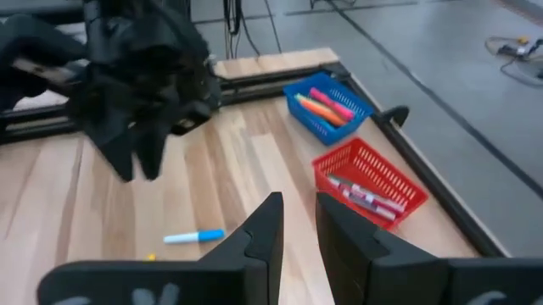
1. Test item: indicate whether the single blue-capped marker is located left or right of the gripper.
left
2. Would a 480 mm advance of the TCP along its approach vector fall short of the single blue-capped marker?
No.
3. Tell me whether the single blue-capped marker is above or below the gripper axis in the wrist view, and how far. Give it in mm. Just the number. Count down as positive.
199
